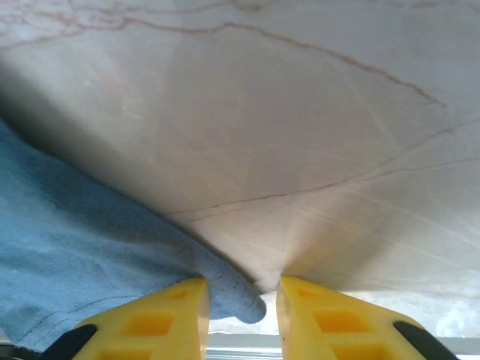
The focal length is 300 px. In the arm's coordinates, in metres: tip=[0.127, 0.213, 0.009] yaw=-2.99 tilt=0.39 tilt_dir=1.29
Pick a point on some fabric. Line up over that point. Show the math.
Fabric: at (84, 250)
Going straight down, the gripper lands at: (241, 292)
Offset right in the image: about -0.044 m
Offset up in the image: about 0.019 m
Image right, in the arm's axes = (cos(yaw), sin(yaw)) = (cos(-2.99), sin(-2.99)) = (-0.989, -0.151)
Image up, in the arm's axes = (-sin(yaw), cos(yaw)) = (0.151, -0.989)
Move = offset right * image right + offset up * image up = -0.044 * (-0.989, -0.151) + 0.019 * (0.151, -0.989) = (0.046, -0.012) m
New position = tip + move = (0.127, 0.213) + (0.046, -0.012) = (0.173, 0.201) m
Length of the move = sqrt(0.046^2 + (-0.012)^2) = 0.048 m
Lined up to begin with (within 0.02 m)? 0.048 >= 0.02, so no
